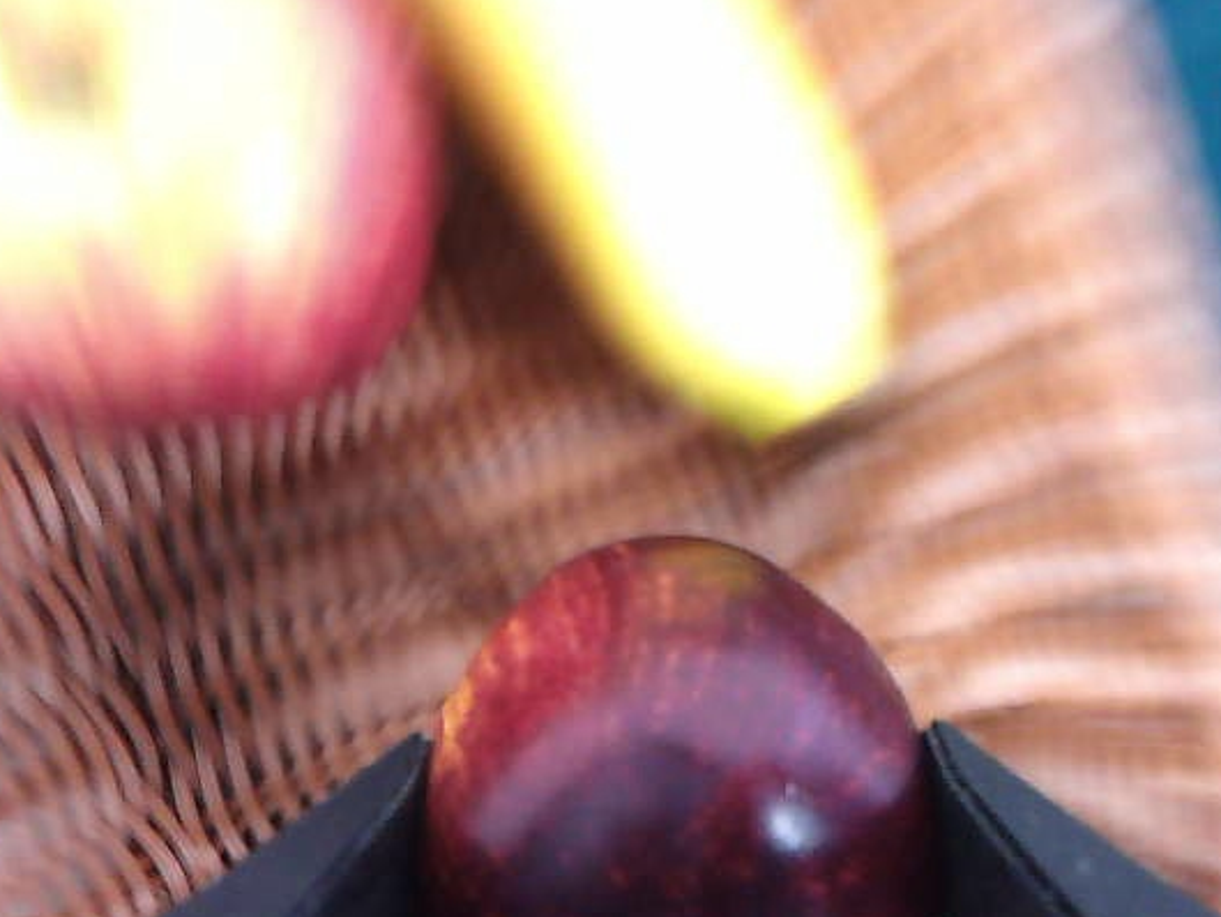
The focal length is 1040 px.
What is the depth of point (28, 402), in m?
0.138
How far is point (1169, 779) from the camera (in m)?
0.160
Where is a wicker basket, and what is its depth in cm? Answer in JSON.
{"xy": [196, 620], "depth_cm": 18.7}
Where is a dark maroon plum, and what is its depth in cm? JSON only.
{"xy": [678, 830], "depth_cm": 10.0}
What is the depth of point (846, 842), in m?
0.103
